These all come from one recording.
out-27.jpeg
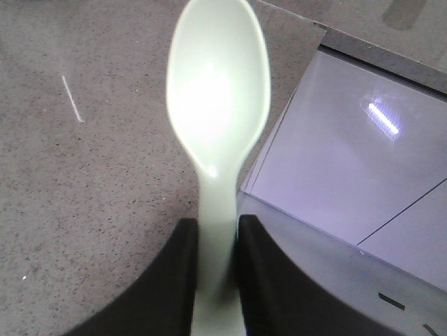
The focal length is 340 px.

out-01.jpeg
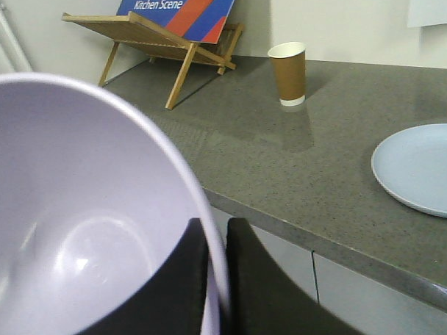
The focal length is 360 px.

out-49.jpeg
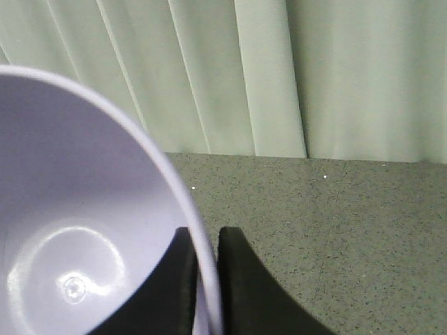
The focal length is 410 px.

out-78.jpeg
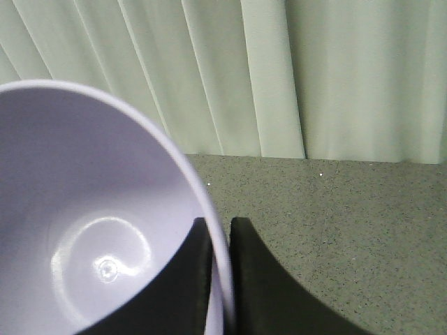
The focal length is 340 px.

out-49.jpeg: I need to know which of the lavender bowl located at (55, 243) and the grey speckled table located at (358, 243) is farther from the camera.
The grey speckled table.

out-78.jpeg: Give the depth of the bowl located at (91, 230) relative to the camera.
About 16.7 centimeters.

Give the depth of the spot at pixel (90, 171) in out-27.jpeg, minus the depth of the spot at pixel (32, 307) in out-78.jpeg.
28.1 centimeters.

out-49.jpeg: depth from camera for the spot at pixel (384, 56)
About 58.3 centimeters.

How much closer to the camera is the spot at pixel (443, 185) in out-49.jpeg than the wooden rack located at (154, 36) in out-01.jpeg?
41.6 centimeters.

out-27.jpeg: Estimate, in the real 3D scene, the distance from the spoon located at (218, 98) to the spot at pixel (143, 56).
About 45.9 centimeters.

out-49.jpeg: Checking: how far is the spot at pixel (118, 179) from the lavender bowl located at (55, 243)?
About 4.3 centimeters.

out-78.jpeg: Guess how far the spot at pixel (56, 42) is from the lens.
About 76.5 centimeters.

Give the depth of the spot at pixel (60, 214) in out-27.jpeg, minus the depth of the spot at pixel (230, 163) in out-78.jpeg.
-35.9 centimeters.

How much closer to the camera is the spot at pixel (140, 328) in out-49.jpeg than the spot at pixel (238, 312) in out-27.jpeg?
4.7 centimeters.

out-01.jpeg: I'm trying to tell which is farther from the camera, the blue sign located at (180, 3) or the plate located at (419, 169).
The blue sign.

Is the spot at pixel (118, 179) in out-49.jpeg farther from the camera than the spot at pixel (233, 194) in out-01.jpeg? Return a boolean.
False

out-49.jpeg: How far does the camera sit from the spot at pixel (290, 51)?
About 60.2 centimeters.

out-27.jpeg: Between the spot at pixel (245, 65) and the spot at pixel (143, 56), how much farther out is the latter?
About 42.6 centimeters.

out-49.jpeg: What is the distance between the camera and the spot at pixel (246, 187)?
About 68.2 centimeters.

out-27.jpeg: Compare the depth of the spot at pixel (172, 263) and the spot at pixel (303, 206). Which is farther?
The spot at pixel (303, 206).

